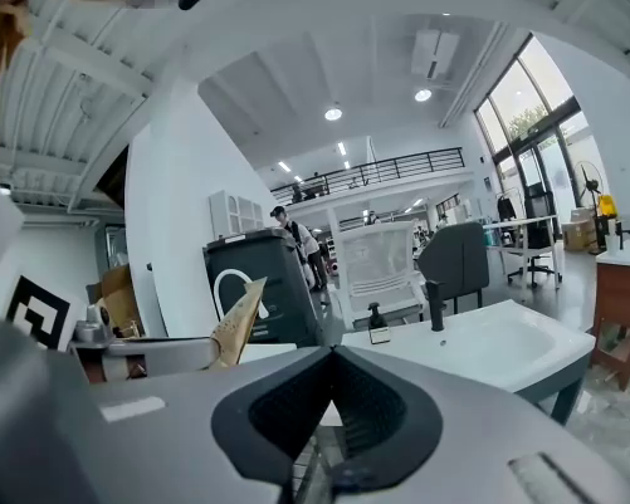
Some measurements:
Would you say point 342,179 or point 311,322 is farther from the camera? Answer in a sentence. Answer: It's point 342,179.
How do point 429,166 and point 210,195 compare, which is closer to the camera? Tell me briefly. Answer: Should be point 210,195.
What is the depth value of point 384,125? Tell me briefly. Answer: 5.26 m or so.
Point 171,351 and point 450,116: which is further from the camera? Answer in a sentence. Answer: Point 450,116 is the more distant one.
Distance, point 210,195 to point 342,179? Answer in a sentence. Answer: It's about 4.75 m.
